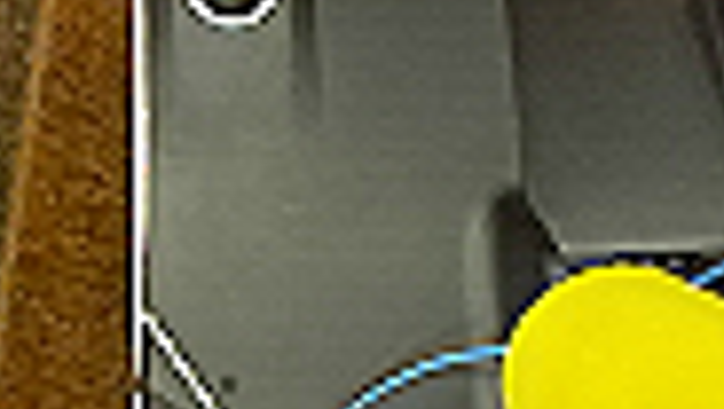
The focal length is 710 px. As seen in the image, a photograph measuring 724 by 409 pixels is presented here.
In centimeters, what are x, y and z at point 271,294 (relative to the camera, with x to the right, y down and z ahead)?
(-5.1, 5.2, 41.1)

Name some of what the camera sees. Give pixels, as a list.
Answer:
- thin blue cable [397, 381]

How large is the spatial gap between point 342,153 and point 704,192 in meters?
0.26

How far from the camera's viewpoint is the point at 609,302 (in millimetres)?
167

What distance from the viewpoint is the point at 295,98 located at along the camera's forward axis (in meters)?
0.43

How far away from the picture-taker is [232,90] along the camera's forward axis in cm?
43.1

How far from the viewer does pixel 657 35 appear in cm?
51.1

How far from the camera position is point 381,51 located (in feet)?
1.46

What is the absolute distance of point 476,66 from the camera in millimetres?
451

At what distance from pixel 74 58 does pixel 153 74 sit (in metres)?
0.31

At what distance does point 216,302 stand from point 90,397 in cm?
34.2

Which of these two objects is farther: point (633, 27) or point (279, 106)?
point (633, 27)

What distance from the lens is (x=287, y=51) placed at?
43.9 cm

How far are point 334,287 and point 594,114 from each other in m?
0.22

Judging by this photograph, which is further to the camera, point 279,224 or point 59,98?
point 59,98

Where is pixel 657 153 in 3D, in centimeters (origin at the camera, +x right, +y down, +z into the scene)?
(20.8, -3.6, 49.0)

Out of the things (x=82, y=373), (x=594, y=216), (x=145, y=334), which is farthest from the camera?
(x=82, y=373)

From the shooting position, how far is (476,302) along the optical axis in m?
0.42
